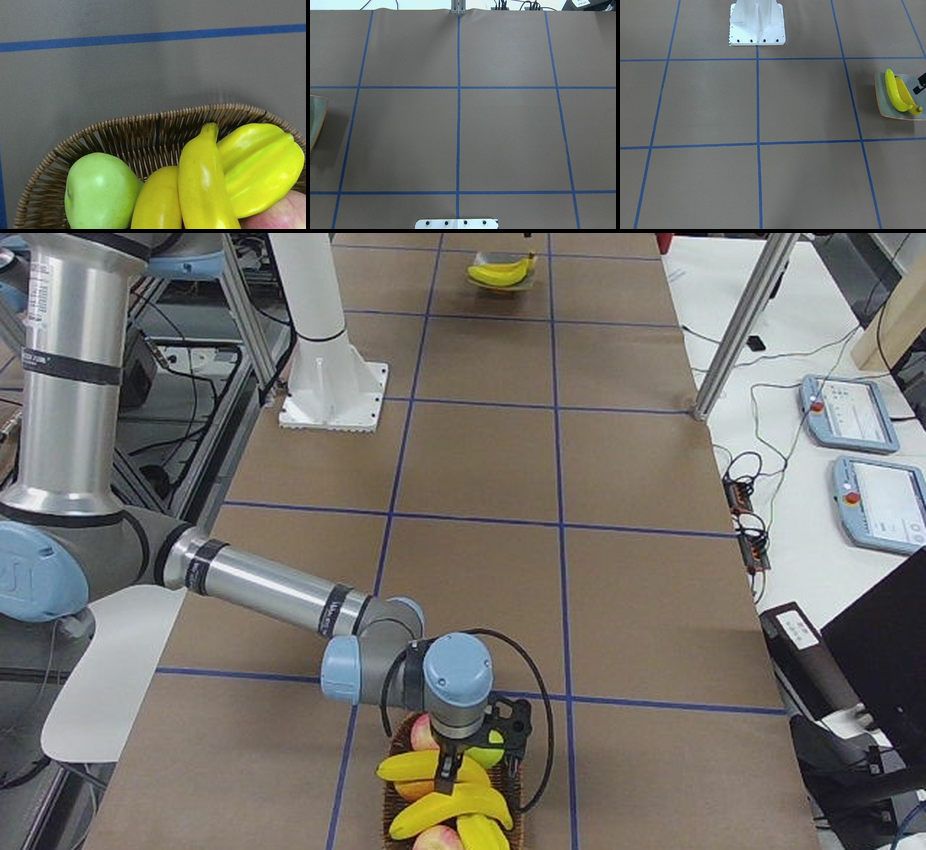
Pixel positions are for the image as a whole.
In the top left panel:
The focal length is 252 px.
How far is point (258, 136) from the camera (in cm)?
20.6
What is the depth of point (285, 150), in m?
0.20
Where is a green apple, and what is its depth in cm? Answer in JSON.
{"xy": [99, 196], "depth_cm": 19.6}
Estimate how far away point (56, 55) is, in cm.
26.8
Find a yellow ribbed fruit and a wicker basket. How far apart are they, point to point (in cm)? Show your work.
Yellow ribbed fruit: at (262, 168), depth ≈ 19.3 cm
Wicker basket: at (120, 130), depth ≈ 23.9 cm
Offset across the image ≈ 11.5 cm
Depth offset = 23.9 - 19.3 = 4.6 cm
Total distance = √(offset across the image² + depth offset²) = √(11.5² + 4.6²) = 12.4 cm
